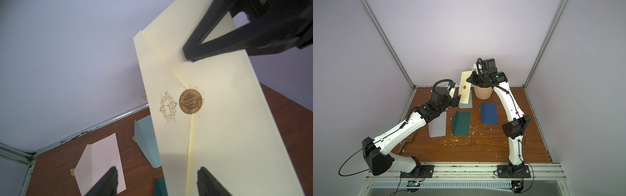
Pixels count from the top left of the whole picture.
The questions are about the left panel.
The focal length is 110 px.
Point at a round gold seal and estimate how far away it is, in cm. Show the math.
Pixel: (190, 101)
Edge pixels: (179, 104), (202, 98)
Size in the image = √((202 - 179)² + (104 - 98)²) = 24 px
Real size ≈ 2.5 cm
Depth = focal length × real size / size in the image = 110 × 2.5 / 24 = 11.5 cm
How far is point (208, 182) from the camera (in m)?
0.075
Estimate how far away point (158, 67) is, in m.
0.146
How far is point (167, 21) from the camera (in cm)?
13.7
